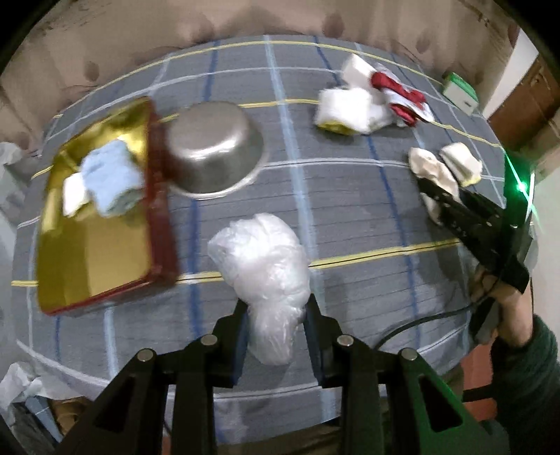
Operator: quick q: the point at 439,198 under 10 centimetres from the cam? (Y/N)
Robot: N
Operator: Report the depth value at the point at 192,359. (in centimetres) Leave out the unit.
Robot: 6.4
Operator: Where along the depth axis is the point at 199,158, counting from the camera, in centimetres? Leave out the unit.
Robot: 17.6
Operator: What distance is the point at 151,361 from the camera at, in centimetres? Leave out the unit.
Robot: 6.0
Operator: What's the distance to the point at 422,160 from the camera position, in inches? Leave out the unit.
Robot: 8.1
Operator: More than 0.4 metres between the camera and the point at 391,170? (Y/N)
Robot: N
